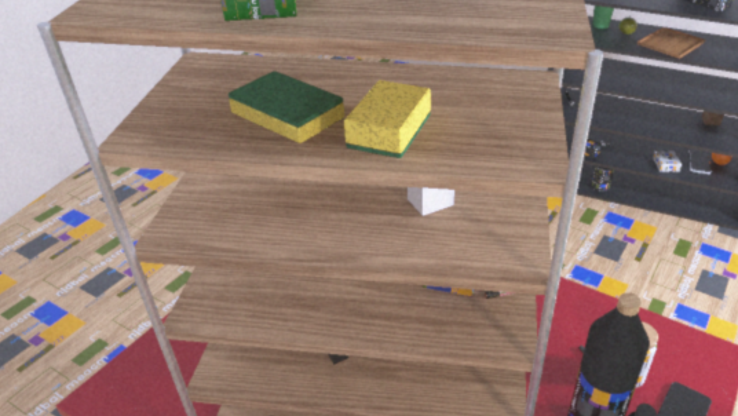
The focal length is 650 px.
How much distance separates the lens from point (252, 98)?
0.748 meters

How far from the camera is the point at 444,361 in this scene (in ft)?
2.744

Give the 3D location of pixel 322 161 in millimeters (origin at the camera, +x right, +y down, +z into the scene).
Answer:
(-48, -48, 687)

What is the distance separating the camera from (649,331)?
3.512ft

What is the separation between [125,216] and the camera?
2672mm

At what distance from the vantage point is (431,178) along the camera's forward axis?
661 millimetres

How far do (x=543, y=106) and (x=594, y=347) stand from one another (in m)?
0.376

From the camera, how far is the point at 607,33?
2347mm

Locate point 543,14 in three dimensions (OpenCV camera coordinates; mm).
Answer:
(169, -187, 618)

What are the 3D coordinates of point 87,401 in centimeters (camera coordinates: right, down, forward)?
(-49.2, 34.0, 117.3)

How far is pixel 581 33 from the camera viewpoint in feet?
1.904

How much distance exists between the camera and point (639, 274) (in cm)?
226.0

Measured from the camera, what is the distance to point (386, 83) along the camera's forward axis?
0.747 m
